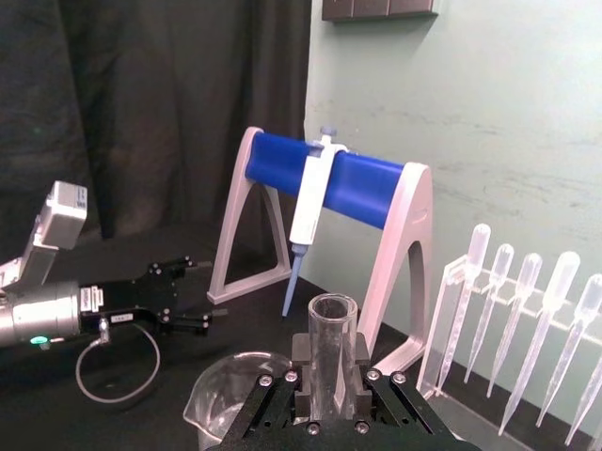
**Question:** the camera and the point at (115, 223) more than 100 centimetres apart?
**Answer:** no

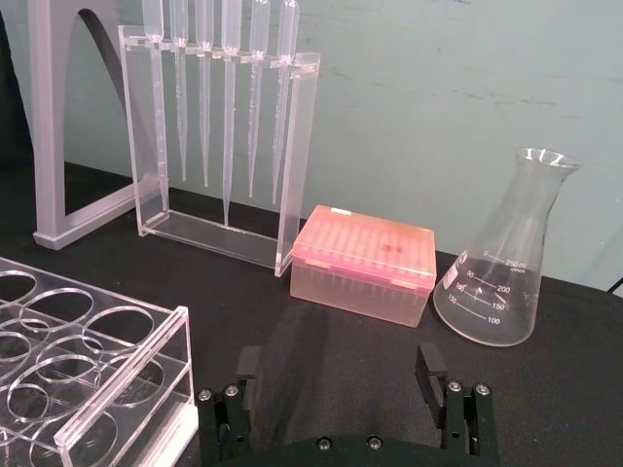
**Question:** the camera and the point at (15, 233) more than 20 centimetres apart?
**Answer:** yes

